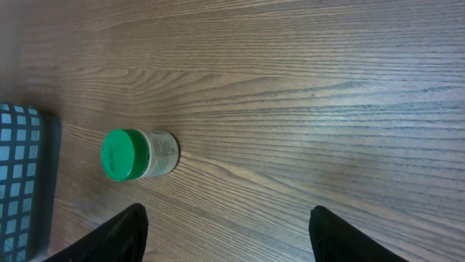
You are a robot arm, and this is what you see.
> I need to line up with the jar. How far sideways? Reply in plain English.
From here, 0.11 meters left.
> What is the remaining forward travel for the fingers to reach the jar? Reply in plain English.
Around 0.18 meters to go.
